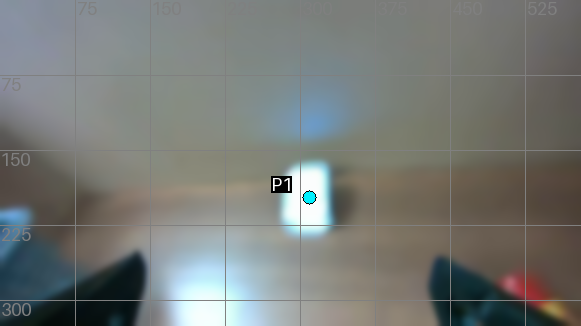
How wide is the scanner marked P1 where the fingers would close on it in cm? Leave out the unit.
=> 10.6
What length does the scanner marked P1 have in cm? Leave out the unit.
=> 16.1
